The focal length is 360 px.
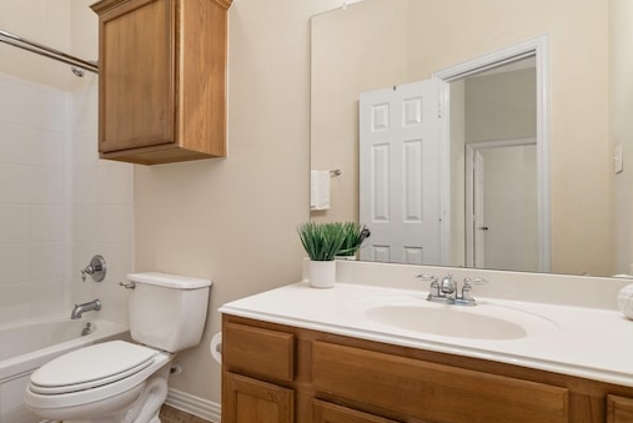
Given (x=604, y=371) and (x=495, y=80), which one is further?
(x=495, y=80)

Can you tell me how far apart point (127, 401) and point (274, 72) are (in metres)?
1.53

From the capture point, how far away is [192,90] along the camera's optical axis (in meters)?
1.56

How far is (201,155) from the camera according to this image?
170 centimetres

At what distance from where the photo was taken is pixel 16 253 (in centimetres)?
208

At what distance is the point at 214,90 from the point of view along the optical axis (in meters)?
1.68

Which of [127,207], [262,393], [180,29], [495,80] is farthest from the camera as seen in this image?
[127,207]

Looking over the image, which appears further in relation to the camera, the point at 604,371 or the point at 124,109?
the point at 124,109

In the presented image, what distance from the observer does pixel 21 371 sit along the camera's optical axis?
1.57m

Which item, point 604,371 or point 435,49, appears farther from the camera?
point 435,49

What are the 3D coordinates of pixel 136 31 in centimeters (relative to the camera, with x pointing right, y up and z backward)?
(-82, 82, -161)

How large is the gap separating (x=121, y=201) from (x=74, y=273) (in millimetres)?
698

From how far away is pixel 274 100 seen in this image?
163cm

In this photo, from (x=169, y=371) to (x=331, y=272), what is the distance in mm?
1127

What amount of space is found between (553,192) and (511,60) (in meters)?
0.45

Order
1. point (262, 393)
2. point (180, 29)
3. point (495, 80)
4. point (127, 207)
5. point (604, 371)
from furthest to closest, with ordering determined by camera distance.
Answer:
point (127, 207) > point (180, 29) > point (495, 80) > point (262, 393) > point (604, 371)

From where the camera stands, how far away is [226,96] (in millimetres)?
1742

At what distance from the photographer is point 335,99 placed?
149cm

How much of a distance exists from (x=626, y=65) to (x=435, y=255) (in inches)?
30.8

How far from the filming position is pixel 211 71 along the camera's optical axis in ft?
5.44

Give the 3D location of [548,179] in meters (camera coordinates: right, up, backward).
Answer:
(0.72, 0.10, -1.14)

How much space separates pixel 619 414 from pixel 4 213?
278 centimetres

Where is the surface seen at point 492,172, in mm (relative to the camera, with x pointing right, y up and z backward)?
(592, 129, -1227)
